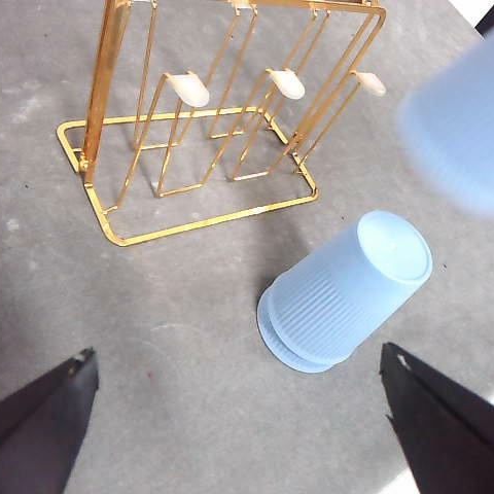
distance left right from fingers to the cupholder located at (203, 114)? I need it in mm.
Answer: left: 40 millimetres
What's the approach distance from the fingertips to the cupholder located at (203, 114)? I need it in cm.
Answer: 40.3 centimetres
